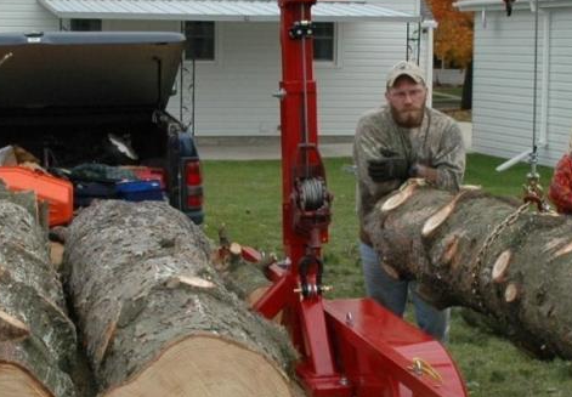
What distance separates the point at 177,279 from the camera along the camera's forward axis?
5109 millimetres

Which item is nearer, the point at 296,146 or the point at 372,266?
the point at 296,146

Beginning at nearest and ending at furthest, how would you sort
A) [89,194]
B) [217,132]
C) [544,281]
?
[544,281] < [89,194] < [217,132]

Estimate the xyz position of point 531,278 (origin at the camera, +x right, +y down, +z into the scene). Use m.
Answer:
(0.93, 0.30, 5.43)

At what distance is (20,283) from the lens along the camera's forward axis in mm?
5179

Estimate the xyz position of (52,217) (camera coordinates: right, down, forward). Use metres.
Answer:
(-1.28, 0.11, 7.97)

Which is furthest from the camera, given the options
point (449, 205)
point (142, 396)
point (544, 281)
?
point (449, 205)

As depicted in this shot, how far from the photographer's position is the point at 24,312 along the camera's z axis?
5.01 meters

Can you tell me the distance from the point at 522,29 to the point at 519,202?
19321 mm

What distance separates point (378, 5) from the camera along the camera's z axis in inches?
1166

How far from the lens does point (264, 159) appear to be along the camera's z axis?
25.0m

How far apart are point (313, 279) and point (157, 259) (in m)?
0.88

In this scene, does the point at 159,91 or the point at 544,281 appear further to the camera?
the point at 159,91

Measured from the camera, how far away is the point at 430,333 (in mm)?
7398

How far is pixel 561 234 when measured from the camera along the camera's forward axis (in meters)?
5.49

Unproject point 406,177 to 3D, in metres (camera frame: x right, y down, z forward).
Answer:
(0.59, -0.10, 7.11)

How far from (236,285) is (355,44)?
75.4 feet

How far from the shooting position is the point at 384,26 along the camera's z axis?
3001 centimetres

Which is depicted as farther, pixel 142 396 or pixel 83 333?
pixel 83 333

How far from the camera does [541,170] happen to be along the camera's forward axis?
23.6 meters

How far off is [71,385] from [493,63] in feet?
72.8

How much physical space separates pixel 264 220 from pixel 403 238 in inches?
368

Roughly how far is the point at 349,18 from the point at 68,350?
850 inches
